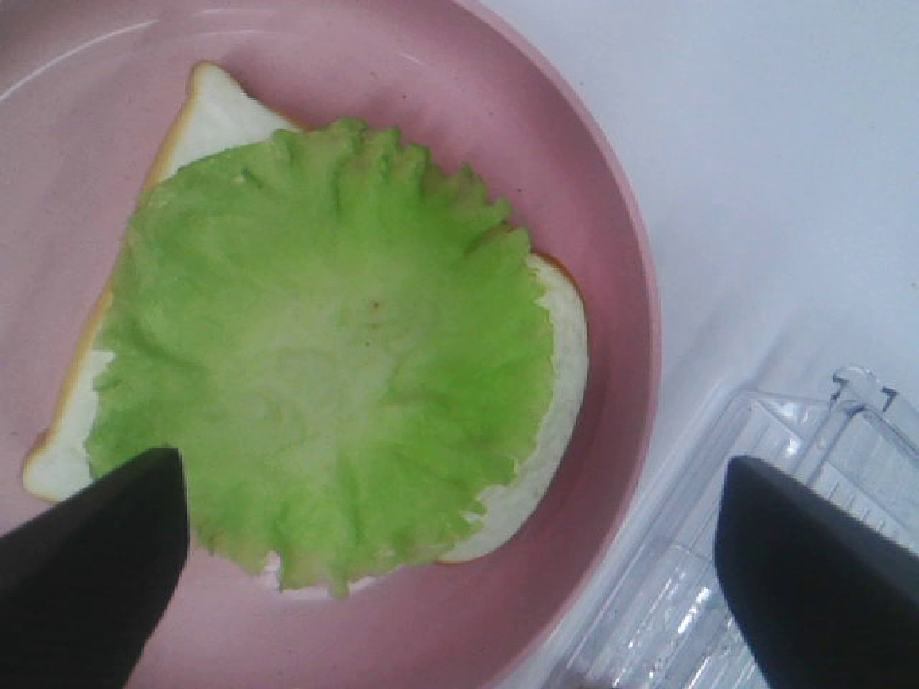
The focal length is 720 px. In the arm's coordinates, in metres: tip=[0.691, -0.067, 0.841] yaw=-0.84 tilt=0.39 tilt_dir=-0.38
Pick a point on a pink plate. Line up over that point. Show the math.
Pink plate: at (94, 71)
Where the gripper would land: (361, 391)
Gap right in the image ≈ -0.057 m
Gap up in the image ≈ 0.076 m
Image right, in the arm's axes = (cos(yaw), sin(yaw)) = (cos(-0.84), sin(-0.84)) = (0.667, -0.745)
Image up, in the arm's axes = (-sin(yaw), cos(yaw)) = (0.745, 0.667)
Move = gap right · image right + gap up · image up = -0.057 · (0.667, -0.745) + 0.076 · (0.745, 0.667) = (0.019, 0.093) m
Goal = tip + move = (0.691, -0.067) + (0.019, 0.093) = (0.710, 0.026) m
Distance to move = √(0.019² + 0.093²) = 0.095 m
Lined up before the move (within 0.02 m)? 0.095 ≥ 0.02, so no
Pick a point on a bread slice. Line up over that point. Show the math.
Bread slice: at (218, 118)
Where the gripper would land: (361, 391)
Gap right in the image ≈ -0.030 m
Gap up in the image ≈ 0.066 m
Image right, in the arm's axes = (cos(yaw), sin(yaw)) = (cos(-0.84), sin(-0.84)) = (0.667, -0.745)
Image up, in the arm's axes = (-sin(yaw), cos(yaw)) = (0.745, 0.667)
Move = gap right · image right + gap up · image up = -0.030 · (0.667, -0.745) + 0.066 · (0.745, 0.667) = (0.029, 0.066) m
Goal = tip + move = (0.691, -0.067) + (0.029, 0.066) = (0.720, -0.001) m
Distance to move = √(0.029² + 0.066²) = 0.072 m
Lined up before the move (within 0.02 m)? 0.072 ≥ 0.02, so no
